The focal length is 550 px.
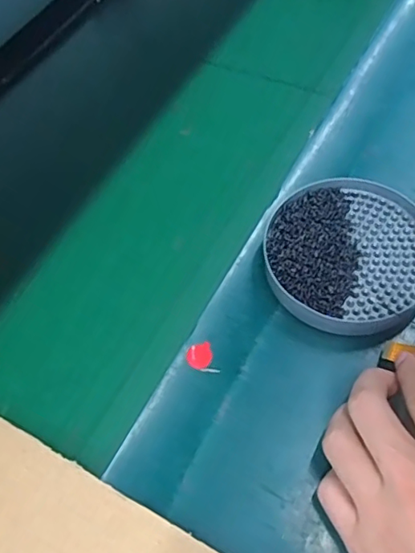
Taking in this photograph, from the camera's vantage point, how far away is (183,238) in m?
0.427

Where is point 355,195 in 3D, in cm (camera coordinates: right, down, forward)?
(10.8, -5.9, 39.4)

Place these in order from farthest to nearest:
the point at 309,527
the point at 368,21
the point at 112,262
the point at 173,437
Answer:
the point at 368,21 → the point at 112,262 → the point at 173,437 → the point at 309,527

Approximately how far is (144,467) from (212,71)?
361mm

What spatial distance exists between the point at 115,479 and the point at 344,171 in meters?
0.271

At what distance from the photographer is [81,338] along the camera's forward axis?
0.392 metres

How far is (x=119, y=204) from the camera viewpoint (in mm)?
443

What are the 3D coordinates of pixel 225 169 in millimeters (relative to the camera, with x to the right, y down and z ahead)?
(16, -91, 462)

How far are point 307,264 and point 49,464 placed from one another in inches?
7.87

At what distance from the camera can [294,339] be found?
352mm

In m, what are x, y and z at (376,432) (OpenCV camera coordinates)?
(0.084, 0.077, 0.269)

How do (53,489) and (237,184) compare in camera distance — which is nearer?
(53,489)

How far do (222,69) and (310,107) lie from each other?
0.096m

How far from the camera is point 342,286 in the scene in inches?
13.92

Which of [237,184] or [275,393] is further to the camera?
[237,184]

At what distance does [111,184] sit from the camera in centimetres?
45.5

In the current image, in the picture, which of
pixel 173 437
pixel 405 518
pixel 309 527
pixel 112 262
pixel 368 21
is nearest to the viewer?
pixel 405 518

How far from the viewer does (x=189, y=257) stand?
0.419m

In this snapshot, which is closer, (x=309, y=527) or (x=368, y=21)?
(x=309, y=527)

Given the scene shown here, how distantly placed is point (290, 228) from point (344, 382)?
11.1cm

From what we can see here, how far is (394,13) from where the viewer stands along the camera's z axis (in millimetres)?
521

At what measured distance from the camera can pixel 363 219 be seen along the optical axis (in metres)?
0.384

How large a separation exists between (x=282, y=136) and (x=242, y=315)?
0.186 m
